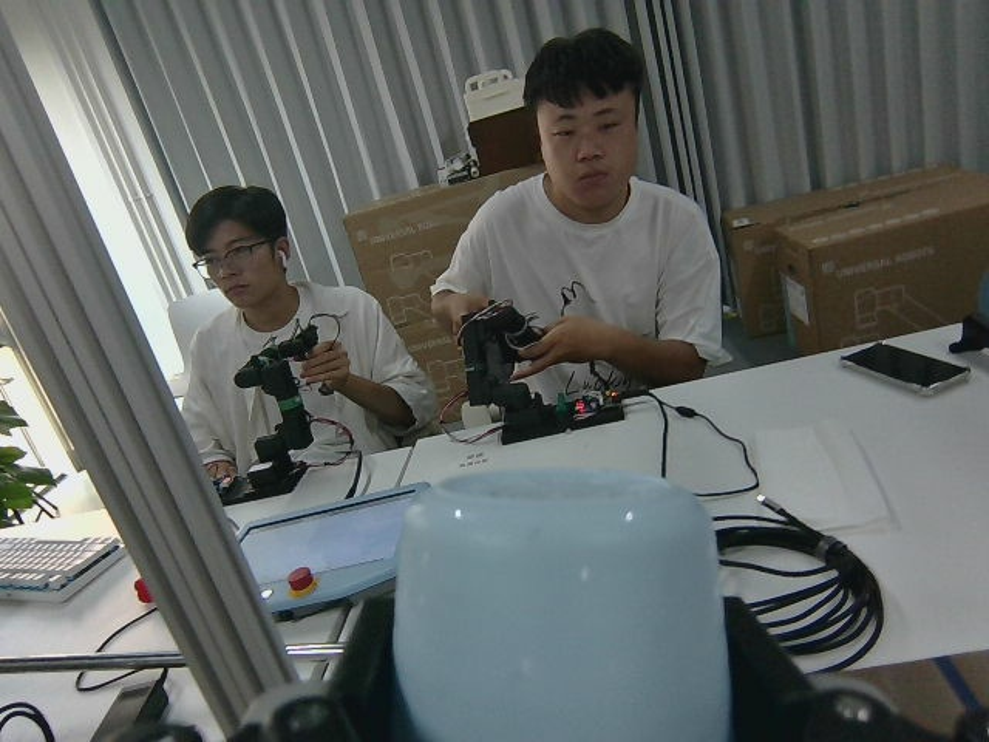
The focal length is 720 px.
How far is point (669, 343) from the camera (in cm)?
141.6
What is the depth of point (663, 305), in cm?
143.2
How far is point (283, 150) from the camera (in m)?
3.154
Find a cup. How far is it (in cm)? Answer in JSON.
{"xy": [561, 617], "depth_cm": 10.8}
